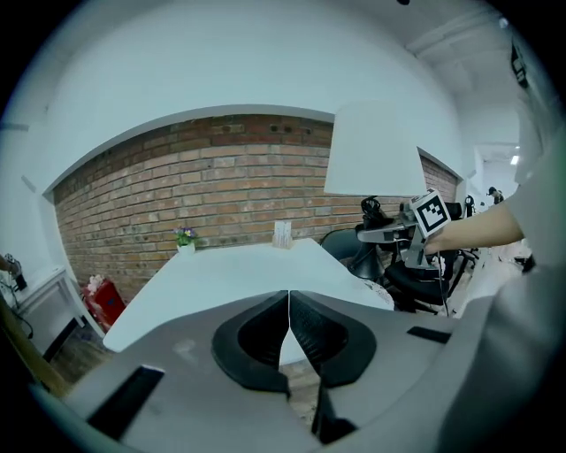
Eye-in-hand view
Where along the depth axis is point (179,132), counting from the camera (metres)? It's roughly 0.493 metres from the lens.
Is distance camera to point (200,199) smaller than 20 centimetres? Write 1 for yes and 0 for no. 0
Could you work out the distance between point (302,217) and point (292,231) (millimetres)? 100 millimetres or so.
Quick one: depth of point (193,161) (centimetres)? About 55.5 centimetres.
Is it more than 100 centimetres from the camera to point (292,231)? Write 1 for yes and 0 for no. 0
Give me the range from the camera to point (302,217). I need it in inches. Roughly 30.2 inches.
